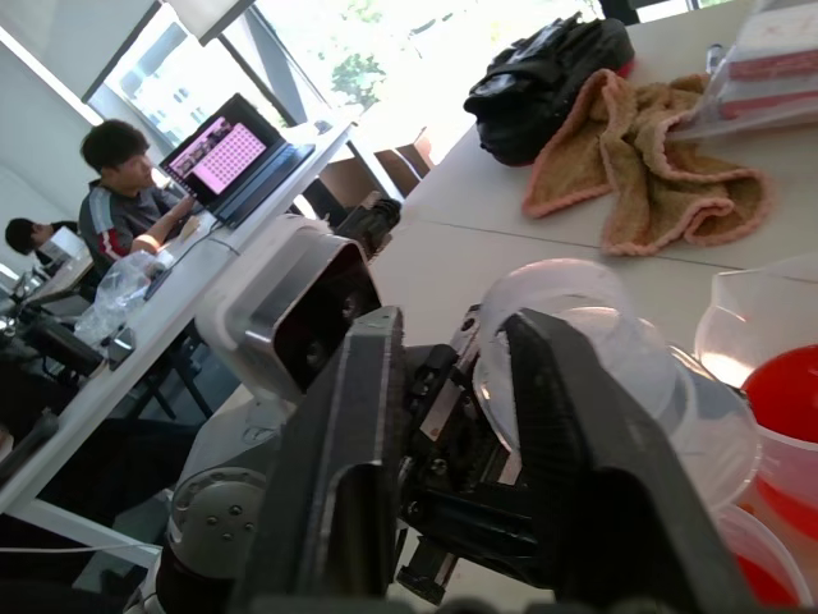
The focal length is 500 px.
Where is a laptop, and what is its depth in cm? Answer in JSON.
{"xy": [237, 159], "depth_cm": 156.6}
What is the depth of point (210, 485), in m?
0.22
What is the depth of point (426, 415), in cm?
14.1
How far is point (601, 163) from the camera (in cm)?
50.1
